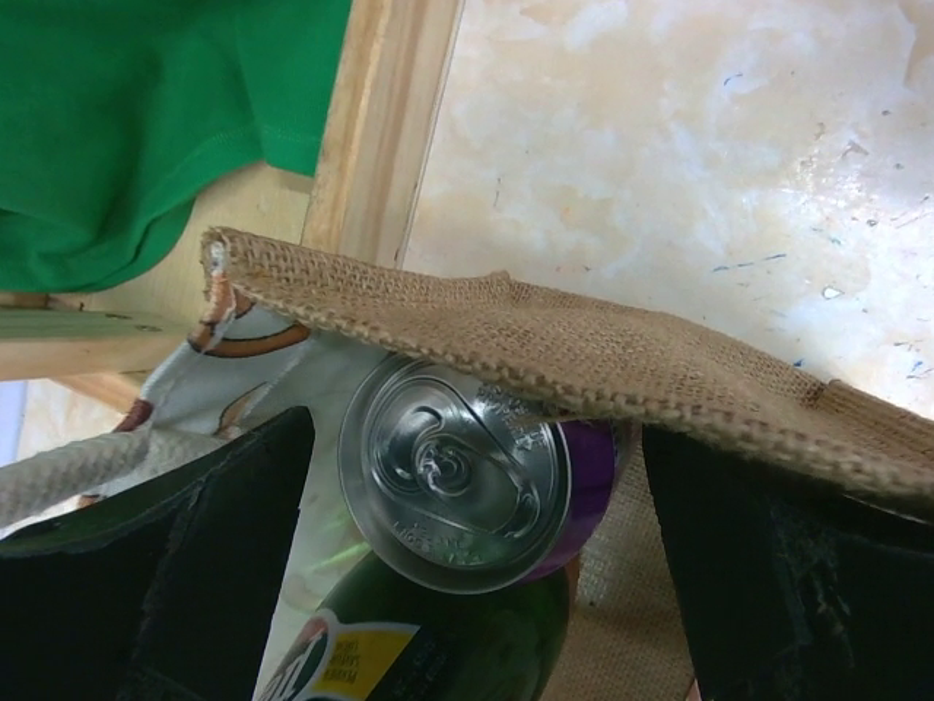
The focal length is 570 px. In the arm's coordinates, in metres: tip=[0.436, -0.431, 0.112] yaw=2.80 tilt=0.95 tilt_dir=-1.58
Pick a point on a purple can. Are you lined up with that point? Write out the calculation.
Purple can: at (477, 495)
Spot straight below the gripper: (477, 424)
Offset right in the image ≈ 0.013 m
Offset up in the image ≈ -0.011 m
Image right, in the arm's axes = (cos(yaw), sin(yaw)) = (cos(2.80), sin(2.80)) = (-0.942, 0.335)
Image up, in the arm's axes = (-sin(yaw), cos(yaw)) = (-0.335, -0.942)
Move = offset right × image right + offset up × image up = 0.013 × (-0.942, 0.335) + (-0.011) × (-0.335, -0.942) = (-0.009, 0.015) m
New position = tip + move = (0.436, -0.431) + (-0.009, 0.015) = (0.427, -0.416) m
Distance to move = √((-0.009)² + 0.015²) = 0.017 m
Lined up (within 0.02 m)? 0.017 < 0.02, so yes
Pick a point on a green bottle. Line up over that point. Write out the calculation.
Green bottle: at (387, 638)
Spot straight below the gripper: (477, 424)
Offset right in the image ≈ -0.011 m
Offset up in the image ≈ -0.046 m
Image right, in the arm's axes = (cos(yaw), sin(yaw)) = (cos(2.80), sin(2.80)) = (-0.942, 0.335)
Image up, in the arm's axes = (-sin(yaw), cos(yaw)) = (-0.335, -0.942)
Move = offset right × image right + offset up × image up = -0.011 × (-0.942, 0.335) + (-0.046) × (-0.335, -0.942) = (0.026, 0.040) m
New position = tip + move = (0.436, -0.431) + (0.026, 0.040) = (0.462, -0.391) m
Distance to move = √(0.026² + 0.040²) = 0.048 m
Lined up before the move (within 0.02 m)? 0.048 ≥ 0.02, so no
